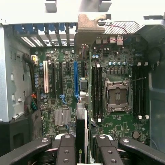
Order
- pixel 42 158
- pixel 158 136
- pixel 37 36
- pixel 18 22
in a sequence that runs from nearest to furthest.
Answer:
1. pixel 42 158
2. pixel 18 22
3. pixel 37 36
4. pixel 158 136

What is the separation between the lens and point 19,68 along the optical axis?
0.287 metres

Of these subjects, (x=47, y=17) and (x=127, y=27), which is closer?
(x=47, y=17)

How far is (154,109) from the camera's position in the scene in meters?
0.372

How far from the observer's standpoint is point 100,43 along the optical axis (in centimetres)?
36.7

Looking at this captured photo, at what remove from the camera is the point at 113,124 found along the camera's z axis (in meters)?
0.389

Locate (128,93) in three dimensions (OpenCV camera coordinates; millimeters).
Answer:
(130, 33, 388)

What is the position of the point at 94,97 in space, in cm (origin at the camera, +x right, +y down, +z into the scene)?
(3.3, 4.3, 37.9)

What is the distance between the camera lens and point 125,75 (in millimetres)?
388

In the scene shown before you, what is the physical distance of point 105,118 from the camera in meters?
0.386

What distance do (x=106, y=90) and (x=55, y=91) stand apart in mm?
141

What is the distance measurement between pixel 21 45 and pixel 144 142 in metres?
0.420

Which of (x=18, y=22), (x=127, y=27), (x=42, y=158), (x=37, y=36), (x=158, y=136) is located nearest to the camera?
(x=42, y=158)

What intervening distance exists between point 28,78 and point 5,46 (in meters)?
0.130

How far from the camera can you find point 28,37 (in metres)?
0.276

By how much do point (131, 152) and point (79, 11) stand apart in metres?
0.393

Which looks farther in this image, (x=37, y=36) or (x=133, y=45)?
(x=133, y=45)

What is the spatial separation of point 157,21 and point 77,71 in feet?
0.683

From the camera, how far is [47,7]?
1.200 ft

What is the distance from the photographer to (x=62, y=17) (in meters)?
0.223

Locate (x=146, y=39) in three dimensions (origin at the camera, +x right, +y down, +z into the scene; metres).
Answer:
(0.156, -0.106, 0.338)

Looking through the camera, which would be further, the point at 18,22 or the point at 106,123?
the point at 106,123

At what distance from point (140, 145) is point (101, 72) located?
291 millimetres
